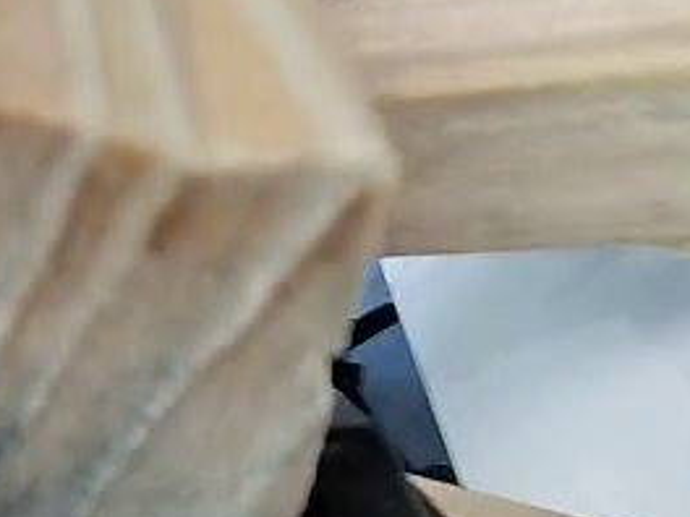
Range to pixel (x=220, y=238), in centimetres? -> 5.0 cm
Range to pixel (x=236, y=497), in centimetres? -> 6.0 cm
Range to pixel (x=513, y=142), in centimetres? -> 6.6 cm
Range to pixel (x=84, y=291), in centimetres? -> 5.0 cm
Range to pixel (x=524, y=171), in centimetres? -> 6.8 cm
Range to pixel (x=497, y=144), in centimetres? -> 6.6 cm
